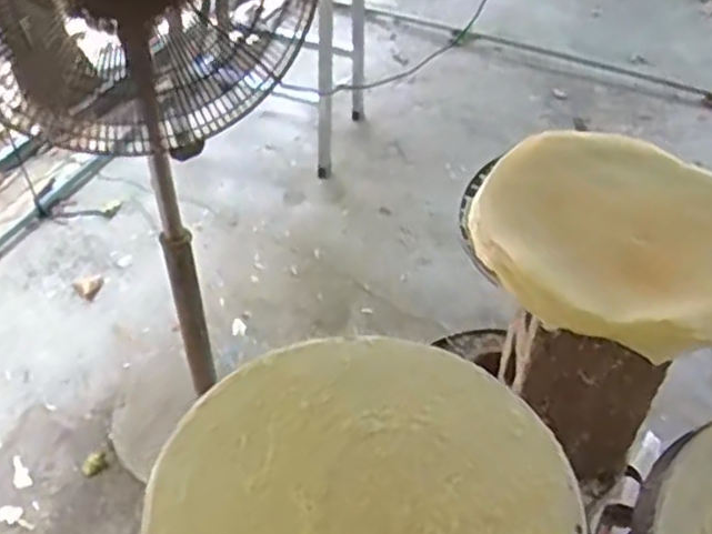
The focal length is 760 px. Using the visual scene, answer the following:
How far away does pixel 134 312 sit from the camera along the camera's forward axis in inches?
76.98

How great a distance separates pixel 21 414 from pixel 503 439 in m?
1.351

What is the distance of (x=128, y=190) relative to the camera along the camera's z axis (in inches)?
92.47

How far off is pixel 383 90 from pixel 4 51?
50.90 inches

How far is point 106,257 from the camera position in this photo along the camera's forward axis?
2.114m

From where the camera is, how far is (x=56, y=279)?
203.4cm

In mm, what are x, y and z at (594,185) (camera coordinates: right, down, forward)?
(331, -112, 1042)

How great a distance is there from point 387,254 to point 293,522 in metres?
1.539

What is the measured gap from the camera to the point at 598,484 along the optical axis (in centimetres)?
114.0

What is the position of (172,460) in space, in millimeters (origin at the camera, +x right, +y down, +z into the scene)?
(-171, 181, 712)

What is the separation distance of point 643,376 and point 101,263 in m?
1.549

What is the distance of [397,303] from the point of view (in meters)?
1.997

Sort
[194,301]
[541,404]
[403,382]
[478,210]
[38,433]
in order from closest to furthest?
[403,382] < [478,210] < [541,404] < [194,301] < [38,433]

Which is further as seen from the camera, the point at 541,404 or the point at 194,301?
the point at 194,301

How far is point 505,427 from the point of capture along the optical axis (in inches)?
29.60

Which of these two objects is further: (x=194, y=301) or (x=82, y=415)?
(x=82, y=415)

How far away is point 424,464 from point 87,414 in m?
1.227

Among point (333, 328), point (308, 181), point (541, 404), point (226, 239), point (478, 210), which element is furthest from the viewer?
point (308, 181)

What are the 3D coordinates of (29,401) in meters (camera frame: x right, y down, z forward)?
(-0.748, 0.308, 1.754)

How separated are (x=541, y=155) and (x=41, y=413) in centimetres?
127.8

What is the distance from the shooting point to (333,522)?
66.5cm

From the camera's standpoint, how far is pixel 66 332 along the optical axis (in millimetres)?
1889

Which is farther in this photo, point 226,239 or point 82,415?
point 226,239
